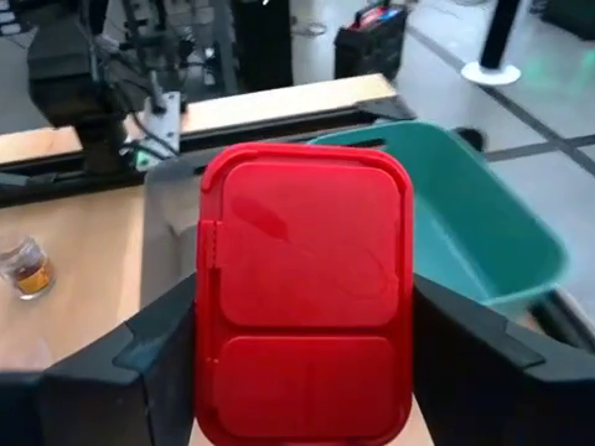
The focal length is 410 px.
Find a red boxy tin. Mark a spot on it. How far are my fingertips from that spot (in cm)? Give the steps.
Where the fingertips would meet: at (295, 292), depth ≈ 10.9 cm
Red boxy tin: at (306, 291), depth ≈ 8.7 cm
Forward = object depth - fingertip depth = 8.7 - 10.9 = -2.2 cm
Right of the fingertips ≈ 0.0 cm
Down from the fingertips ≈ -0.4 cm
Straight-line distance = sqrt(forward^2 + right^2 + down^2) = sqrt((-2.2)^2 + 0.0^2 + (-0.4)^2) = 2.2 cm
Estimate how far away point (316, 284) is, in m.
0.09
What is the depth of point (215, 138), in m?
0.56
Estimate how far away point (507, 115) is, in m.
1.97
